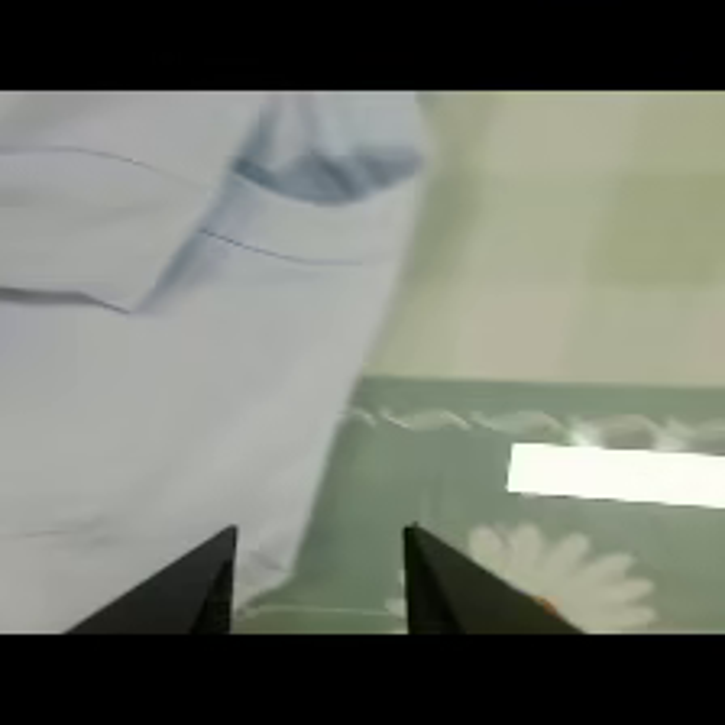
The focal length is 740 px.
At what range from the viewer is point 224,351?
0.291 metres

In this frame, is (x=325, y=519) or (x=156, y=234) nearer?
(x=156, y=234)

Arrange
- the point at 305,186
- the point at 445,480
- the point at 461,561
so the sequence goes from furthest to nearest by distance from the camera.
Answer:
the point at 445,480 → the point at 305,186 → the point at 461,561

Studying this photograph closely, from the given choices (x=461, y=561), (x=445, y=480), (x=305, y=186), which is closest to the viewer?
(x=461, y=561)

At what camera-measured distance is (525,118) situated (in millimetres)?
226

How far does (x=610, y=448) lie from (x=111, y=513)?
22.4cm

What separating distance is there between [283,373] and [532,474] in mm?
112

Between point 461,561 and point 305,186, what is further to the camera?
point 305,186

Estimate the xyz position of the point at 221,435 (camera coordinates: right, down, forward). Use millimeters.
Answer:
(-40, 13, 317)

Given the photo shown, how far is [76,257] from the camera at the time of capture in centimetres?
27.5

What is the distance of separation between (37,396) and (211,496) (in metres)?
0.087

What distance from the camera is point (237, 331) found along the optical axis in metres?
0.285

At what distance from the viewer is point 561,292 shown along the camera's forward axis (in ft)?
0.850

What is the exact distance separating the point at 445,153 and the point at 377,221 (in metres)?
0.031

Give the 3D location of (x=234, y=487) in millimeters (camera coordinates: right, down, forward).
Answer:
(-36, 37, 333)

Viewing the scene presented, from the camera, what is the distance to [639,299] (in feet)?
0.844

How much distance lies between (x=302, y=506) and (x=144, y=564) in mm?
93

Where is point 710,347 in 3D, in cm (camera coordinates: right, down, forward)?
(14.1, -2.0, 26.5)

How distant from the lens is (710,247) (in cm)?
24.3

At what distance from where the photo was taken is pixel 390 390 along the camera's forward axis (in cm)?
29.3

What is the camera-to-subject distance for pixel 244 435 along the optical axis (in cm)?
31.5

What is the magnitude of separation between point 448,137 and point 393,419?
0.372ft
